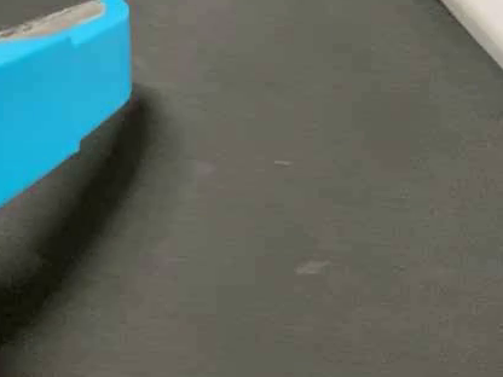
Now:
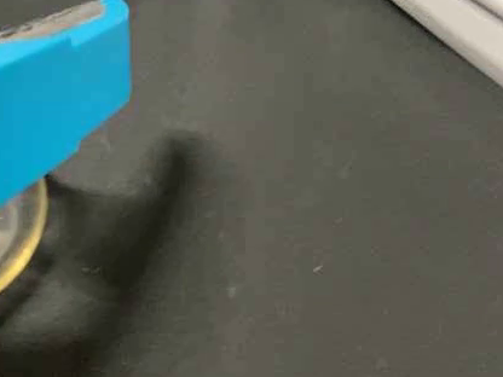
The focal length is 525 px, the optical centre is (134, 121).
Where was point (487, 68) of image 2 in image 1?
[472, 27]
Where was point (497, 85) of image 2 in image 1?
[477, 44]
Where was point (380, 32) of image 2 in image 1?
out of view
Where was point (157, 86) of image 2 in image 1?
out of view
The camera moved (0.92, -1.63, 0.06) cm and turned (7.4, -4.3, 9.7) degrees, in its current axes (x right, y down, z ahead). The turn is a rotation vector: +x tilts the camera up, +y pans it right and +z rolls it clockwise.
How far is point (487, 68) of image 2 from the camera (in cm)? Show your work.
Match in image 1: (472, 27)
Lens distortion: small
Corrected for the turn = (472, 27) rotated by (-7.4, 4.3, -9.7) degrees = (506, 32)
Parallax in y = 32 - 68 = -36 px
Pixels from centre = 32 - 121 = -89 px
Depth = (focal length * move down - pixels from centre * move ahead) / parallax = (525 * (-1.63) - (-89) * 0.06) / (-36) = (-855.75 - (-5.34)) / (-36) = -850.41 / (-36) = 23.6 cm
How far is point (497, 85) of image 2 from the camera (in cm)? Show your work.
Match in image 1: (477, 44)
Lens distortion: too large to triangulate
Depth: about 24.3 cm
